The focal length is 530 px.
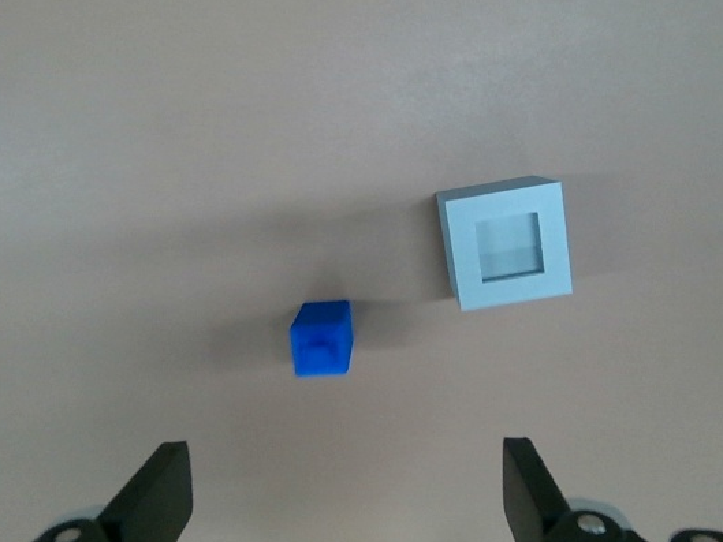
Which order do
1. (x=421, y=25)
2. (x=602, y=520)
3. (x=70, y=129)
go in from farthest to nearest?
(x=70, y=129) > (x=421, y=25) > (x=602, y=520)

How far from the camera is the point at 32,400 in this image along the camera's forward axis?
550mm

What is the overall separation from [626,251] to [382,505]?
1.178ft

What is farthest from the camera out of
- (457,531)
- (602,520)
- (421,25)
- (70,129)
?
(457,531)

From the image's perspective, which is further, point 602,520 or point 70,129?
point 70,129

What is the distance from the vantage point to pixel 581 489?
54.6 centimetres

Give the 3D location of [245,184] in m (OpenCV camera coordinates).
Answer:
(-0.106, -0.079, 0.487)

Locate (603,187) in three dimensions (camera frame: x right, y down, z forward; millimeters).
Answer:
(222, -77, 471)

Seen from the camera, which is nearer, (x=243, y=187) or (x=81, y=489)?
(x=243, y=187)

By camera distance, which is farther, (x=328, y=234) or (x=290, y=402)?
(x=290, y=402)

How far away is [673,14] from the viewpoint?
43.3cm

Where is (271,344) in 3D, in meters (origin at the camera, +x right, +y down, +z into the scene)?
(-0.088, 0.072, 0.524)

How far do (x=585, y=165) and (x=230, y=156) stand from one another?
32.4 cm

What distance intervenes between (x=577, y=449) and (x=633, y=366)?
10.4cm

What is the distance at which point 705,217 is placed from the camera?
47.2cm

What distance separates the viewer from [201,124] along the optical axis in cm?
47.6

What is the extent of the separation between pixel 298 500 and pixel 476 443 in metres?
0.197

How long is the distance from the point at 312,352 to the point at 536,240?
0.667ft

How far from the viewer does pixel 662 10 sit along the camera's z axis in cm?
43.2

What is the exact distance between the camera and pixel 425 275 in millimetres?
499

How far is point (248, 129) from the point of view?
475 mm

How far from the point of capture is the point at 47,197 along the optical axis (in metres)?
0.498

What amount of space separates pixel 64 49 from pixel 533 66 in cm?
41.3
